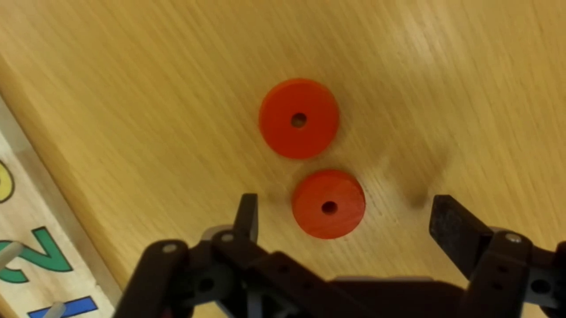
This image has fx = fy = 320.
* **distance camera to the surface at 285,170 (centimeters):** 16.0
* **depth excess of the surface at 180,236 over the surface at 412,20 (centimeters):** 3.7
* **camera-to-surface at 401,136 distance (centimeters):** 15.4
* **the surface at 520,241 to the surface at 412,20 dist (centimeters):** 9.5
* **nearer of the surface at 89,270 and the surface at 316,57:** surface at 316,57
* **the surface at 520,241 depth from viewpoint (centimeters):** 11.4
